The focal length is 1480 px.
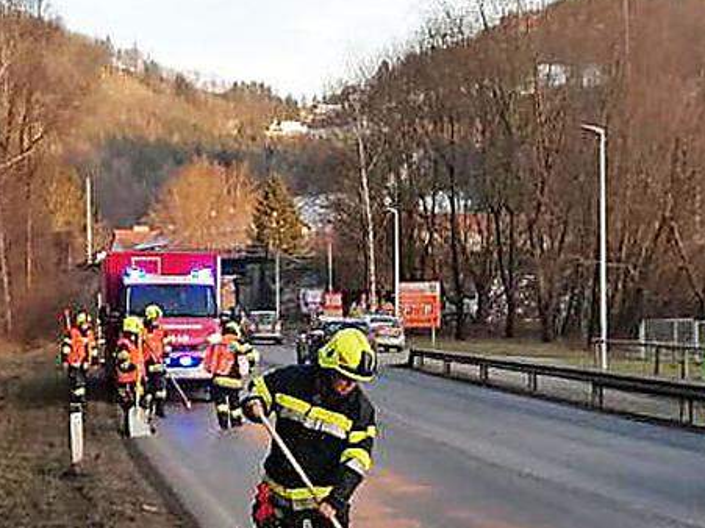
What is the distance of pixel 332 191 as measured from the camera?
76393mm

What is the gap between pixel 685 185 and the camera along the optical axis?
5440 centimetres

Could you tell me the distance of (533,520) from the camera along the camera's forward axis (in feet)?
39.9

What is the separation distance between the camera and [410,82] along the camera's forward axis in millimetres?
64231

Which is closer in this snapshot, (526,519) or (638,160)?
(526,519)

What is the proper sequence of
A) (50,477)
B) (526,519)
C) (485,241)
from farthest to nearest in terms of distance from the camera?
1. (485,241)
2. (50,477)
3. (526,519)

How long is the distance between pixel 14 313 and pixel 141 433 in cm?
3295

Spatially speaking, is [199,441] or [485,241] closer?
[199,441]

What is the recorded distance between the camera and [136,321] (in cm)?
2176

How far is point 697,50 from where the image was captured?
55.3 meters

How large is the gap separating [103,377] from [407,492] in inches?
647

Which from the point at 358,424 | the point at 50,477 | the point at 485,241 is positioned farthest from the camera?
the point at 485,241

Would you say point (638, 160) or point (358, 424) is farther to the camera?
point (638, 160)

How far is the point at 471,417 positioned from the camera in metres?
23.6

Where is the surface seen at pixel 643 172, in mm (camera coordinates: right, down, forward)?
(10492, -3279, 54611)

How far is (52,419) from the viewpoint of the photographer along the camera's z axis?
23.2 m

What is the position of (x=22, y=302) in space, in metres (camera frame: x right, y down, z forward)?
(-11.90, 1.37, 52.65)

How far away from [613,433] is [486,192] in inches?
1692

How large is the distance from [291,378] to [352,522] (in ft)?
14.9

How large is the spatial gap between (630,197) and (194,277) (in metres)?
30.7

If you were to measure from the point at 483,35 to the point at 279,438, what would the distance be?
53.4 metres

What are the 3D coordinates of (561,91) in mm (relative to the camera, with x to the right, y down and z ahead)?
(7880, -6503, 56993)

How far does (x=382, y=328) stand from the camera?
167 feet
